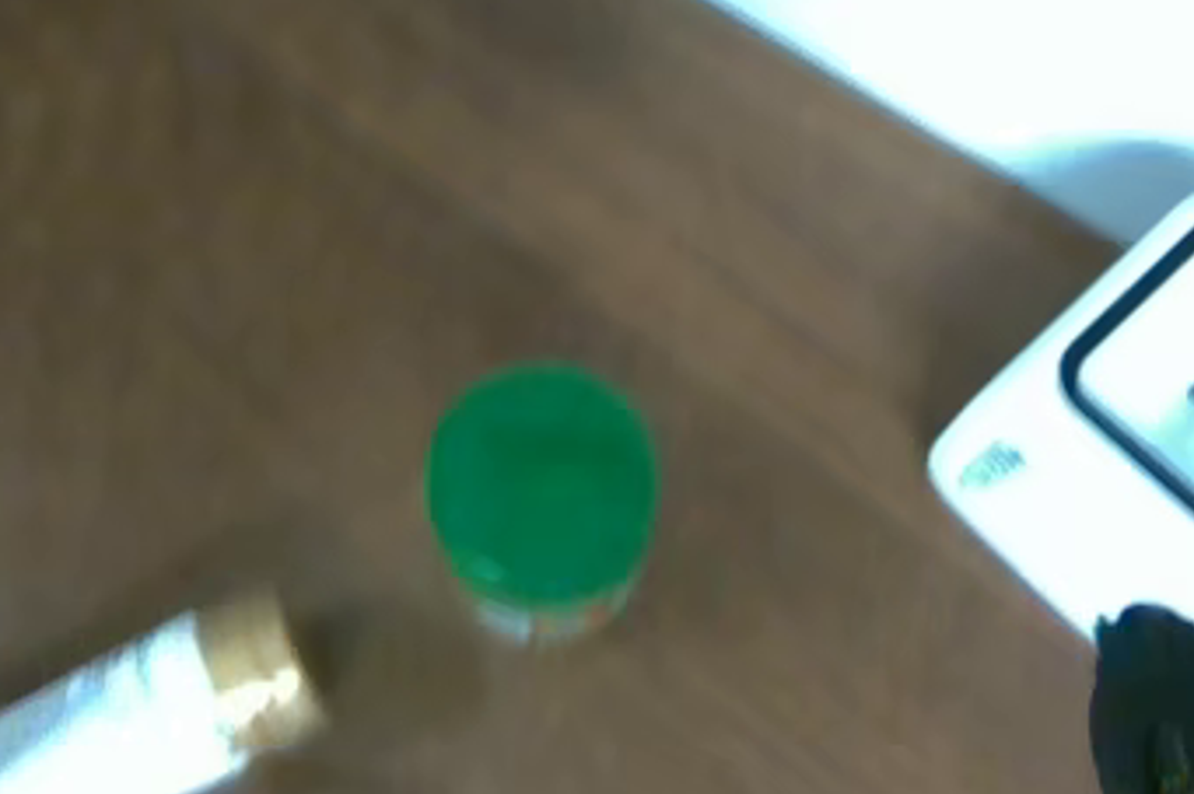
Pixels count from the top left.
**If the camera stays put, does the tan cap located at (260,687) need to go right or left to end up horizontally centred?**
Right

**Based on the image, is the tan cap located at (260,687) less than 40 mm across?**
Yes

